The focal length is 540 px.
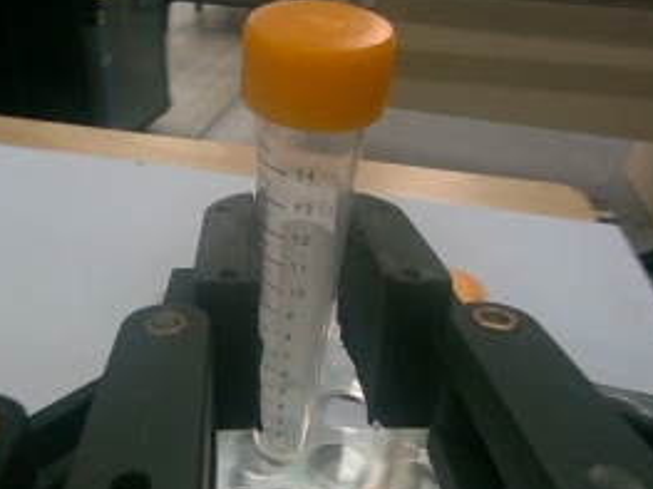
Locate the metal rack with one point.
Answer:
(319,480)

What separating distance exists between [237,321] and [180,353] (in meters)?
0.014

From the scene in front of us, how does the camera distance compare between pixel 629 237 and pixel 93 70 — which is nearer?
pixel 93 70

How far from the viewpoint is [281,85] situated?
69 mm

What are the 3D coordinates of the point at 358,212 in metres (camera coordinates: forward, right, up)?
(0.096, 0.005, 0.006)

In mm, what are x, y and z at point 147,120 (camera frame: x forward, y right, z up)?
(1955, -670, 465)

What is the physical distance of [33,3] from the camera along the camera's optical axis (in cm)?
126.3

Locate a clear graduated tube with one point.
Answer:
[306, 184]

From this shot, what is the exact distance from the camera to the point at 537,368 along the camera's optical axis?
0.221 ft

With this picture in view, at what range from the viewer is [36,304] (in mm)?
311

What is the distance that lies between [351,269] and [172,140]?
50.3 cm

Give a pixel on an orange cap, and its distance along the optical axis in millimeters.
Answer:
(319, 60), 66 millimeters

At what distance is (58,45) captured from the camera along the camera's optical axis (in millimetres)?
1355

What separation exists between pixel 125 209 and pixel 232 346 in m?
0.359

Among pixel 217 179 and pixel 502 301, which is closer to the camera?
pixel 502 301

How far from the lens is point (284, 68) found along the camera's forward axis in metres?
0.067

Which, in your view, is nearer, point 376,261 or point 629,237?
point 376,261

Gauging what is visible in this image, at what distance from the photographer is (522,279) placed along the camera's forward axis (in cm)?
38.1

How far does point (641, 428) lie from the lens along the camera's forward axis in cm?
6.9

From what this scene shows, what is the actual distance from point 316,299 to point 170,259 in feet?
0.939
